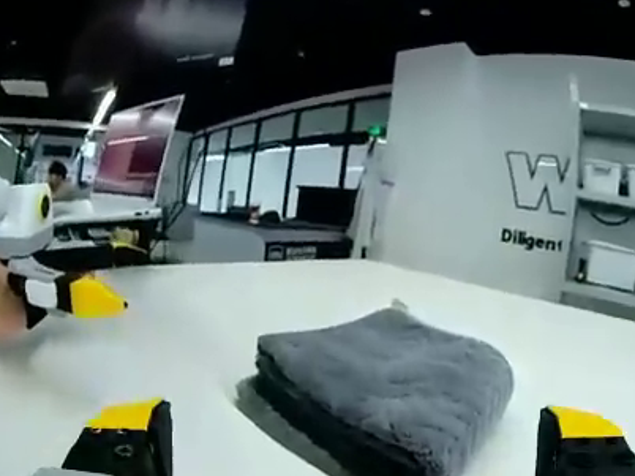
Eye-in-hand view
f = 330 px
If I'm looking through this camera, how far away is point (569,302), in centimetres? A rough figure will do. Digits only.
187
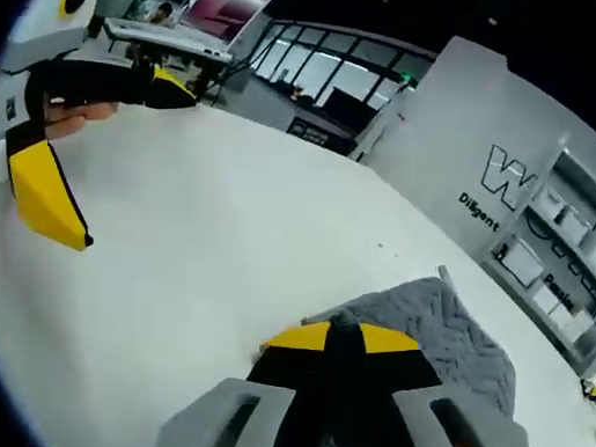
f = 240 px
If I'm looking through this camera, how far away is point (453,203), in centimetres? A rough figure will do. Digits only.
215
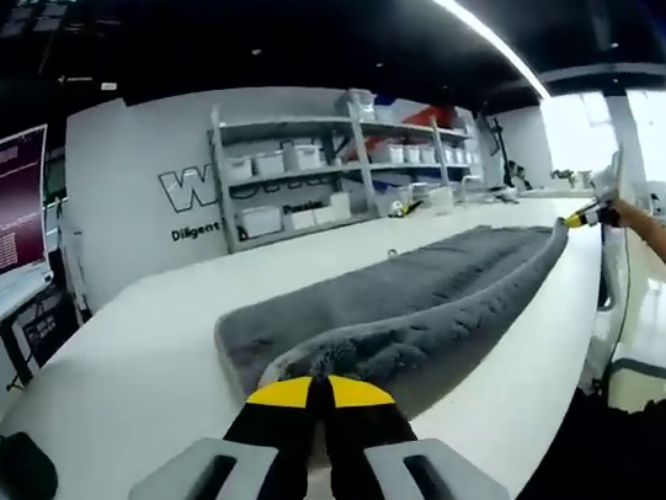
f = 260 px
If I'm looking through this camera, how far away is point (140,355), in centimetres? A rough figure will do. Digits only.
24
